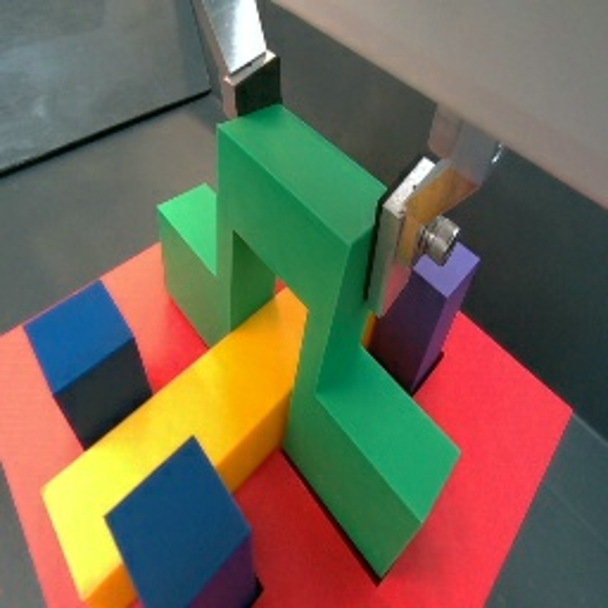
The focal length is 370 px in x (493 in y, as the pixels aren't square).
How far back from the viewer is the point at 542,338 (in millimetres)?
267

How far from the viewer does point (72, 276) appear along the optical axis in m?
0.295

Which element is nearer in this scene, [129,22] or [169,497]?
[169,497]

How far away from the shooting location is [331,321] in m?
0.117

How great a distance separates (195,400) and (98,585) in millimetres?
57

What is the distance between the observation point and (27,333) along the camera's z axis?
0.135 metres

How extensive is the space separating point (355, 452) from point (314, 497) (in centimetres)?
7.9

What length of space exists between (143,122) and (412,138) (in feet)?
0.988

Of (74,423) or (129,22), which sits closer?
(74,423)

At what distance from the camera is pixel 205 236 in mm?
176

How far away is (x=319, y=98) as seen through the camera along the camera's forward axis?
36.6 centimetres

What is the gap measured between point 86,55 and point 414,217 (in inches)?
17.07

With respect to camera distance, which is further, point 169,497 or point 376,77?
point 376,77

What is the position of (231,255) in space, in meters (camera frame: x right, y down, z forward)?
(-0.027, -0.015, 0.149)

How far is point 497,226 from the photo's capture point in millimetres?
273

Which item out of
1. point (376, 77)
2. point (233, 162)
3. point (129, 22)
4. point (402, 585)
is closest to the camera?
point (233, 162)

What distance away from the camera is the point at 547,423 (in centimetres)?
19.4

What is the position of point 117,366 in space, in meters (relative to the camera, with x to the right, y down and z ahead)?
(-0.068, 0.018, 0.139)

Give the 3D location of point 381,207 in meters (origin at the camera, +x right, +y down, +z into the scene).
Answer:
(0.023, -0.020, 0.102)

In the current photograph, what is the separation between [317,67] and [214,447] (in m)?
0.306

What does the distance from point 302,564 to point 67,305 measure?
12.2cm

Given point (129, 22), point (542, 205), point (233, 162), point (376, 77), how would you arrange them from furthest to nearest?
point (129, 22) > point (376, 77) > point (542, 205) > point (233, 162)

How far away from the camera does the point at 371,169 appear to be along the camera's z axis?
1.130 ft
